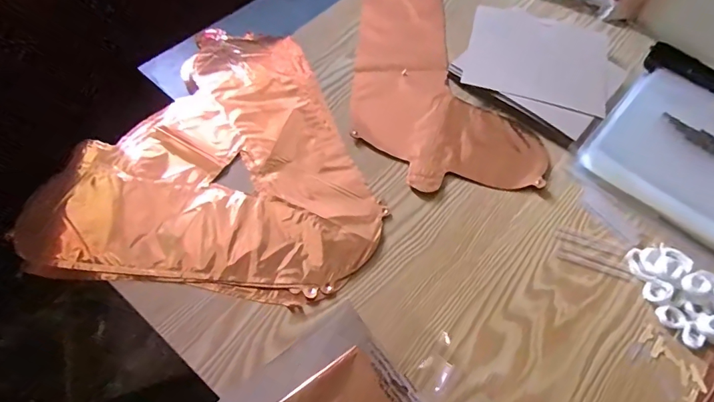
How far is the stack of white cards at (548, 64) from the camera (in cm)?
59.5
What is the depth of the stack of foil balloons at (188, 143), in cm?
52.4
